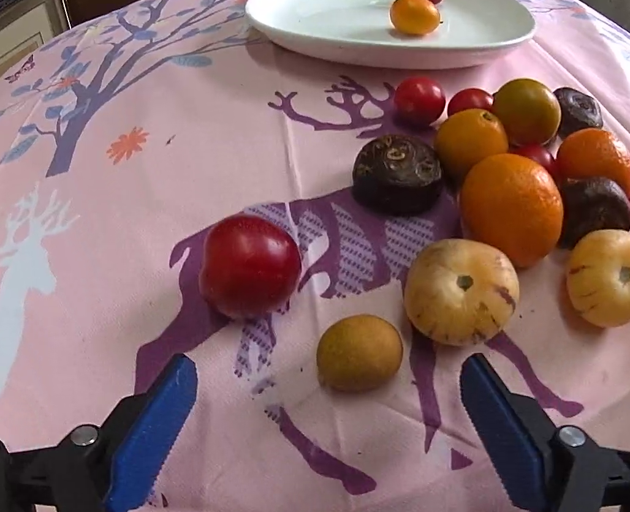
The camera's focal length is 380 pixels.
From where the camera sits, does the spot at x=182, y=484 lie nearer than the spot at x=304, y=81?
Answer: yes
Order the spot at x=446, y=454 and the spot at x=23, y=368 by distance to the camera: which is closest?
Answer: the spot at x=446, y=454
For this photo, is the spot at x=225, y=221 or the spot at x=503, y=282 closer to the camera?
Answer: the spot at x=503, y=282
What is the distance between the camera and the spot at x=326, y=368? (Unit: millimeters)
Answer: approx. 119 millimeters
